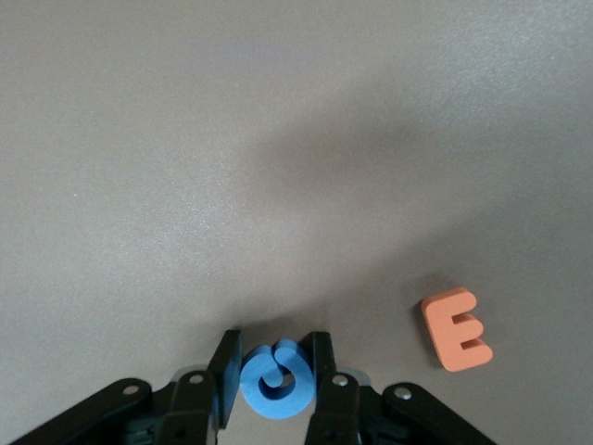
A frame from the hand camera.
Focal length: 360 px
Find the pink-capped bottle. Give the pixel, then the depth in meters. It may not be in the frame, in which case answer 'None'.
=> None
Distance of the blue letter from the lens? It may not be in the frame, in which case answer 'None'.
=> About 0.148 metres.
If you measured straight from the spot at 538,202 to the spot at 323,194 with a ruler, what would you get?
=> About 0.088 metres.
